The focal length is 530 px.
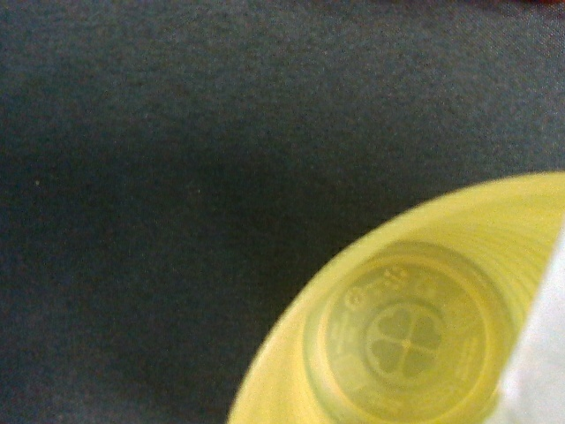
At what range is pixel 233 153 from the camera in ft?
0.468

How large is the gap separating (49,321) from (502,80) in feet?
0.442

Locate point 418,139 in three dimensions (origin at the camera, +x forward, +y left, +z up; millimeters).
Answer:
(141, -35, 19)

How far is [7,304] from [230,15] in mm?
97

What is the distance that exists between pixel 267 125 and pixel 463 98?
0.169ft

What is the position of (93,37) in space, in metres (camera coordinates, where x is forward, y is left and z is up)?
(0.143, 0.050, 0.046)

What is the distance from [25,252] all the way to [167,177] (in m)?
0.043

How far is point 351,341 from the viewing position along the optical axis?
141mm

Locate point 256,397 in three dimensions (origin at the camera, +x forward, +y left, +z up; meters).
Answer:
(0.061, 0.003, -0.021)

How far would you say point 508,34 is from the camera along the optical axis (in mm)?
140

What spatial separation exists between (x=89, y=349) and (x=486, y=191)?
12.0cm

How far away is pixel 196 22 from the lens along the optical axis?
143 mm

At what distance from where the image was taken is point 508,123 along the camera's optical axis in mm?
141

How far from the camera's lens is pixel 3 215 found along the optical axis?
14.4cm

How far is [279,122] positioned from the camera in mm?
142

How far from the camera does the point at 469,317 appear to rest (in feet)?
0.459

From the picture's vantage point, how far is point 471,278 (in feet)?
0.457

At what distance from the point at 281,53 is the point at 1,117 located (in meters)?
0.076
